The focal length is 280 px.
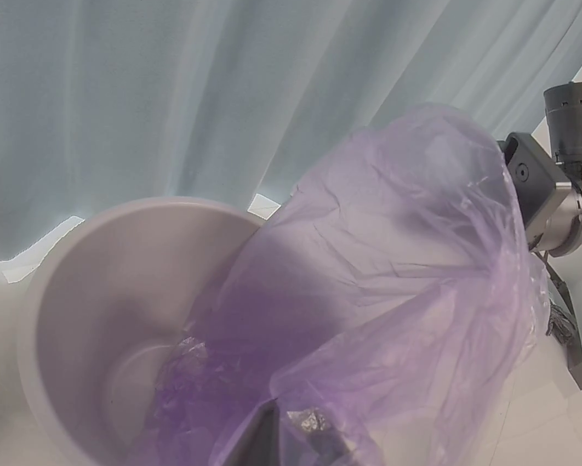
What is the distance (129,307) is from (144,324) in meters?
0.055

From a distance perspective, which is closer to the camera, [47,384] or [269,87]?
[47,384]

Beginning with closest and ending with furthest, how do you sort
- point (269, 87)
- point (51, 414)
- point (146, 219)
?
point (51, 414) → point (146, 219) → point (269, 87)

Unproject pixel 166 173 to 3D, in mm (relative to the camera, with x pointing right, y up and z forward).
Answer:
(-163, 80, 353)

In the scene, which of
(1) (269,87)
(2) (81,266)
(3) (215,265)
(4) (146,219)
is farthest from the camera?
(1) (269,87)

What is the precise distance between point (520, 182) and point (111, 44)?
1.267 ft

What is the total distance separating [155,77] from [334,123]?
0.343 metres

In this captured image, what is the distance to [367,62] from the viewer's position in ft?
1.454

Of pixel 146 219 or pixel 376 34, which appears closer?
pixel 146 219

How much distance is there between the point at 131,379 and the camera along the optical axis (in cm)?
30.1

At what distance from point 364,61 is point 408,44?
0.082 metres

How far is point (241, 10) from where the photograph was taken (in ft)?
0.998

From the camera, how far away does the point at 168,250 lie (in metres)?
0.250

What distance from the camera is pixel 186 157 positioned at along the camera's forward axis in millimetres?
425

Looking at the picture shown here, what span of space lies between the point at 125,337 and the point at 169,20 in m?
0.346

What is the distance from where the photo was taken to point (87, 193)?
367mm

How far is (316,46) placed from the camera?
12.86 inches

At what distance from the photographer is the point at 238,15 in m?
0.307

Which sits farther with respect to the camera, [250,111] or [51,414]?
[250,111]

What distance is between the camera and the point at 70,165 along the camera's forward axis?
340mm

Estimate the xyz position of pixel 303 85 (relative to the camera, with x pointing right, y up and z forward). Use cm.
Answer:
(1.7, 20.0, 36.3)

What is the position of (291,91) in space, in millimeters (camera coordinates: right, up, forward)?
(1, 191, 365)

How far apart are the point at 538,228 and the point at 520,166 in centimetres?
4.3
